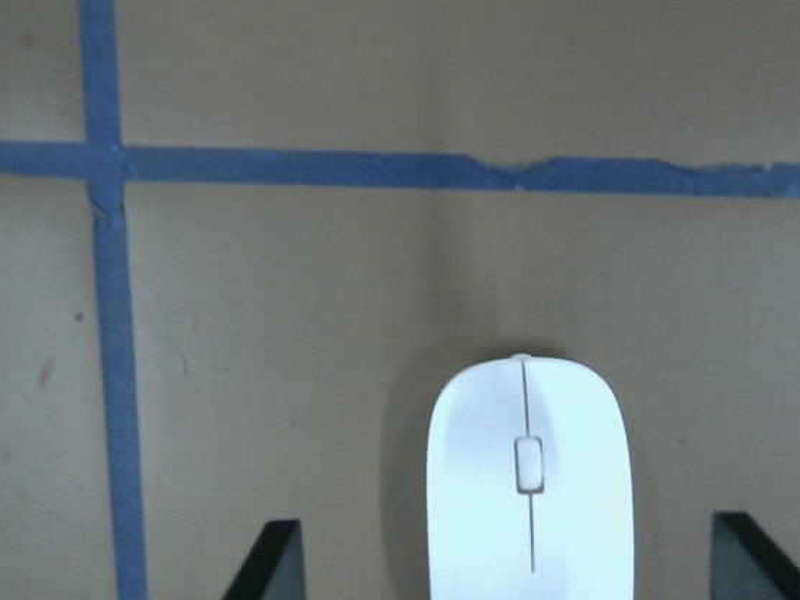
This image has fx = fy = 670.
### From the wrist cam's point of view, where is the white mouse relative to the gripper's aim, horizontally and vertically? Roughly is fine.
Right by 1 centimeter, up by 1 centimeter.

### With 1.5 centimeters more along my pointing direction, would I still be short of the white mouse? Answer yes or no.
Yes.

